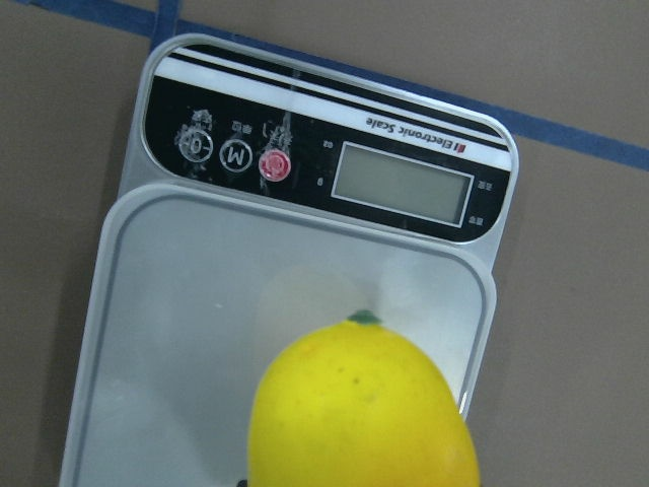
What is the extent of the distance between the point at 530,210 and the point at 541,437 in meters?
0.114

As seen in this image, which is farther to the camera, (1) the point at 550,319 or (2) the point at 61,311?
(1) the point at 550,319

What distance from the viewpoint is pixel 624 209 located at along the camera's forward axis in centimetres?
22.3

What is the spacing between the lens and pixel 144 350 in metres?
0.173

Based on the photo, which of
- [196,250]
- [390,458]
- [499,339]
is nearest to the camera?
[390,458]

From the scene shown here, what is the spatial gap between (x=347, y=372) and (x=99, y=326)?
92 mm

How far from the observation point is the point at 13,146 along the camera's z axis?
0.185 m

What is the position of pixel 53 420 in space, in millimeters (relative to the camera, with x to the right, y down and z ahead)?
(-116, 75, 201)

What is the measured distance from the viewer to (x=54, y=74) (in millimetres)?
183

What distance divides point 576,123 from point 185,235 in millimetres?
178

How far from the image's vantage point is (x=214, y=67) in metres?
0.174

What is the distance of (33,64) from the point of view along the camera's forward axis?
0.595 feet

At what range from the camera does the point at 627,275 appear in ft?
0.747

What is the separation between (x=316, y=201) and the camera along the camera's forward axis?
0.185 meters

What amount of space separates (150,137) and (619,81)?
0.673ft

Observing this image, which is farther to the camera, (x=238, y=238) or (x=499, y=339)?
(x=499, y=339)

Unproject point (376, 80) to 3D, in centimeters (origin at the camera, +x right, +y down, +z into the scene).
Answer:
(2.2, -7.0, 19.9)

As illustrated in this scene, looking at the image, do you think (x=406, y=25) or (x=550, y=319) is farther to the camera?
(x=550, y=319)

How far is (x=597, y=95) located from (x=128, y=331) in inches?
8.77

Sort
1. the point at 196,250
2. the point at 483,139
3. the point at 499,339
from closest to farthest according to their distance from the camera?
the point at 196,250 → the point at 483,139 → the point at 499,339

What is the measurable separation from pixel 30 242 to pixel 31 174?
2.8 cm

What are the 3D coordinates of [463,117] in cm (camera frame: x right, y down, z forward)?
(5.6, -5.2, 19.0)

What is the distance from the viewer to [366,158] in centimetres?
18.5
